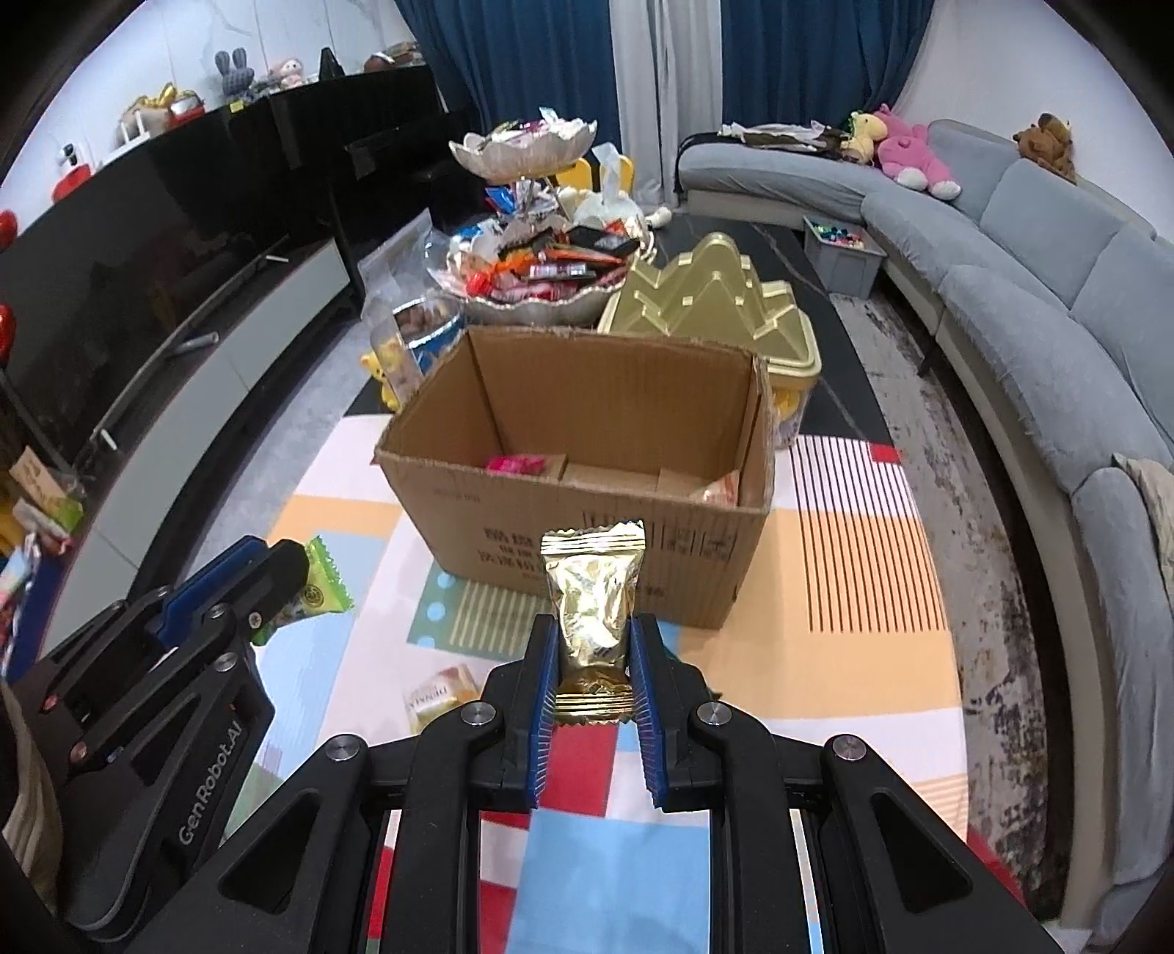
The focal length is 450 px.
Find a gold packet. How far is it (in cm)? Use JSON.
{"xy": [593, 610], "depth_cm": 11.5}
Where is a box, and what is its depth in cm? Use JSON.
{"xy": [580, 507], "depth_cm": 23.5}
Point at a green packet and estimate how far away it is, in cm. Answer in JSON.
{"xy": [323, 588], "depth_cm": 14.6}
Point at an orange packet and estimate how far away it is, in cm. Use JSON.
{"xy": [716, 489], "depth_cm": 33.6}
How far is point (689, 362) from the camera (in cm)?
31.2
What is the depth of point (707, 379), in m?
0.32
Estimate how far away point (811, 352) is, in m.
0.35
